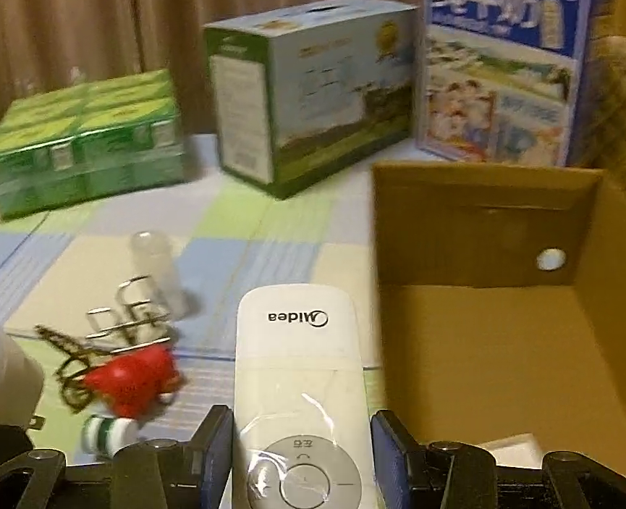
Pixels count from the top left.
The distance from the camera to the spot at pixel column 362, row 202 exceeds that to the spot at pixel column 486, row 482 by 57 centimeters.
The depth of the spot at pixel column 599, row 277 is 44 centimeters.
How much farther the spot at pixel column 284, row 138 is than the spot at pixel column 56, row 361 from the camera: 17 centimeters.
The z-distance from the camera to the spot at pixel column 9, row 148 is 61 centimeters.
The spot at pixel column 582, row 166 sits 67 centimeters from the camera.
